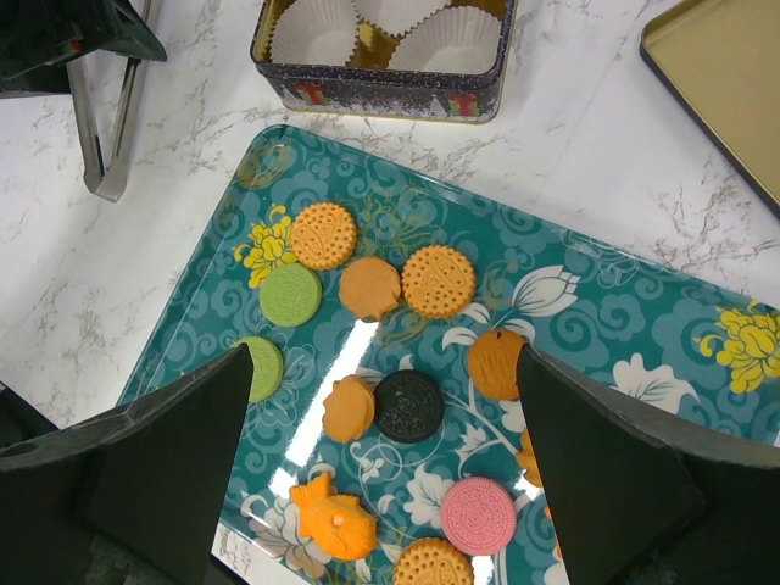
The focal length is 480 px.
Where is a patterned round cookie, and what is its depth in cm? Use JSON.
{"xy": [429, 561], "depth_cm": 27.8}
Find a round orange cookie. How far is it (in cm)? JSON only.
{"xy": [323, 237], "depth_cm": 33.0}
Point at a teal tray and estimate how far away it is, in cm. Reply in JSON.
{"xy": [678, 341], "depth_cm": 28.2}
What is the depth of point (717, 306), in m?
0.281
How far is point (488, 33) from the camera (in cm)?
32.7
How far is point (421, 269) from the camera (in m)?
0.312
